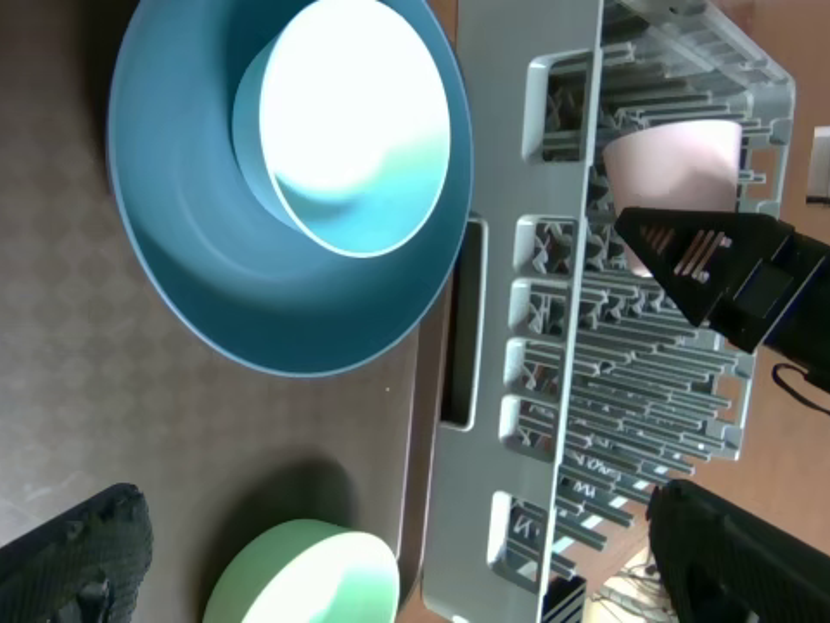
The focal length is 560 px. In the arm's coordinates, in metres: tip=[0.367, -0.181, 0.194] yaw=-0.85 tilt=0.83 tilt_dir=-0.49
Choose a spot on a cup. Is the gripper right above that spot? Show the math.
Cup: at (671, 163)
Going straight down, the gripper lands at: (48, 325)
Offset right in the image ≈ 0.293 m
Offset up in the image ≈ 0.076 m
Image right, in the arm's axes = (cos(yaw), sin(yaw)) = (cos(-0.85), sin(-0.85)) = (0.660, -0.751)
Image up, in the arm's axes = (-sin(yaw), cos(yaw)) = (0.751, 0.660)
Move = offset right · image right + offset up · image up = 0.293 · (0.660, -0.751) + 0.076 · (0.751, 0.660) = (0.250, -0.170) m
New position = tip + move = (0.367, -0.181) + (0.250, -0.170) = (0.617, -0.351) m
Length of the move = √(0.250² + (-0.170)²) = 0.302 m
Lined up (within 0.02 m)? 0.302 ≥ 0.02, so no
